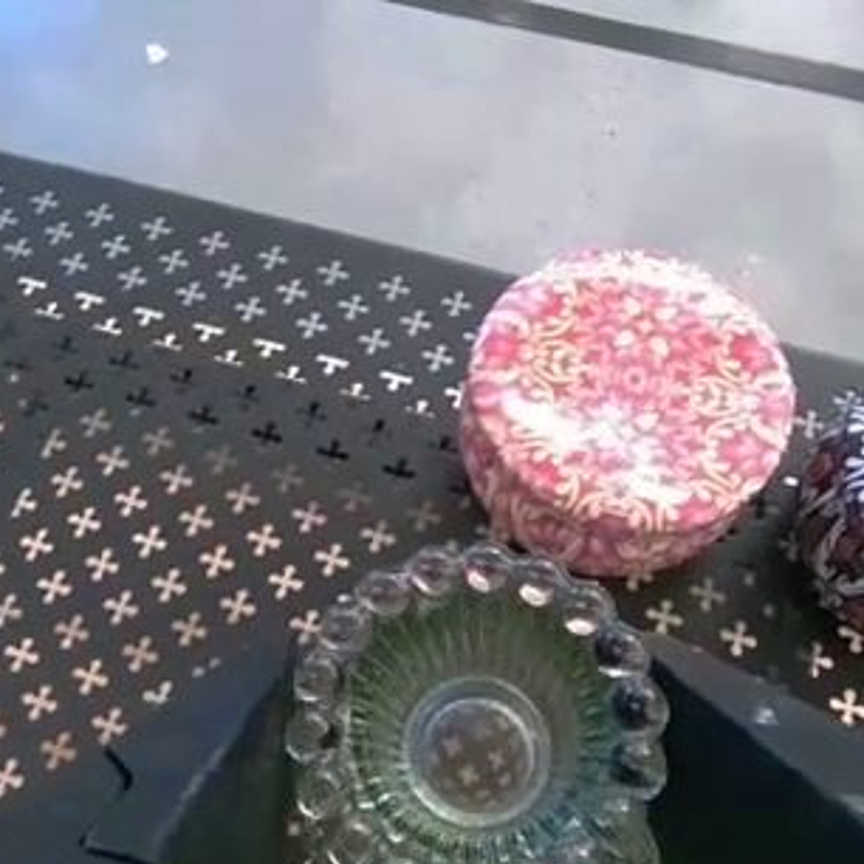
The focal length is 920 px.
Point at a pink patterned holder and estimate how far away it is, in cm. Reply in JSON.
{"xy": [628, 408], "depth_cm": 17.1}
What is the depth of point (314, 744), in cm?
9.3
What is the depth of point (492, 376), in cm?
17.3
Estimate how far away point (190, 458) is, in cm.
21.3
